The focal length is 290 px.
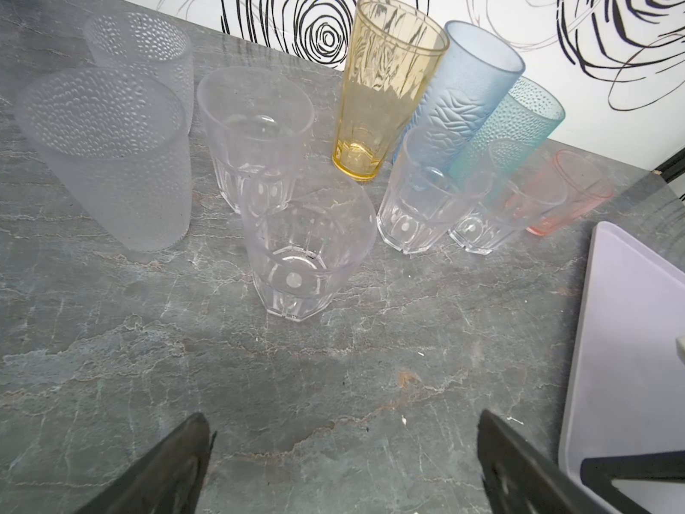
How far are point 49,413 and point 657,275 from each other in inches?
26.25

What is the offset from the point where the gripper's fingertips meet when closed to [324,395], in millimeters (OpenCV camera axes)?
(-13, 42, 116)

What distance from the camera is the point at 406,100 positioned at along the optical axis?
10.25 inches

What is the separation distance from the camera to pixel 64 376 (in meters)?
0.176

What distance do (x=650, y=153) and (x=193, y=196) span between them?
0.867 metres

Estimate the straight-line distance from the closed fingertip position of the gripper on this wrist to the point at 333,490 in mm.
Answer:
124

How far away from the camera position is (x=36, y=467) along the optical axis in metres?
0.153

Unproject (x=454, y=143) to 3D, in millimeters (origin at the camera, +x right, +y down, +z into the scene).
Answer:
(120, -113, 309)

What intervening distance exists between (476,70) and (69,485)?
384 mm

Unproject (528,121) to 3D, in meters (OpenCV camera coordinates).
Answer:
(0.188, -0.127, 0.292)

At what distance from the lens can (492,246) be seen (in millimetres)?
320

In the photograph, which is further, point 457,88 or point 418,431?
point 457,88

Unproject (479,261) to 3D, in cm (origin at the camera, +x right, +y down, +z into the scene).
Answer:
(15.6, 0.5, 32.6)

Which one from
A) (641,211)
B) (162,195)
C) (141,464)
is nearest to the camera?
(141,464)

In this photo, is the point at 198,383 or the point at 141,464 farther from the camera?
the point at 198,383

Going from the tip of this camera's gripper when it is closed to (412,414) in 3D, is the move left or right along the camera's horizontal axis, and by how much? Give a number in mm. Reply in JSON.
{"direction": "right", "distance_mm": 54}

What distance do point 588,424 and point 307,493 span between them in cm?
25.2

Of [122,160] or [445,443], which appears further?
[445,443]

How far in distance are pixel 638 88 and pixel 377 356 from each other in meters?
0.673

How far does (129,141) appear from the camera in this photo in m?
0.217

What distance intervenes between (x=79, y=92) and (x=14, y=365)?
0.160 m

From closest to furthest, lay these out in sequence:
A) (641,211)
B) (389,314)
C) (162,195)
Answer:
(162,195)
(389,314)
(641,211)

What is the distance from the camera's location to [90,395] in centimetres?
17.5

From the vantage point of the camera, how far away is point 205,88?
0.704ft

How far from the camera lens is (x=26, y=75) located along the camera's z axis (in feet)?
0.953

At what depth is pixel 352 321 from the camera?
245 mm

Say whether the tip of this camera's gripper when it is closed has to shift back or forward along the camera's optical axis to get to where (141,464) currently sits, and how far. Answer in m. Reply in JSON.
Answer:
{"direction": "back", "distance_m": 0.023}
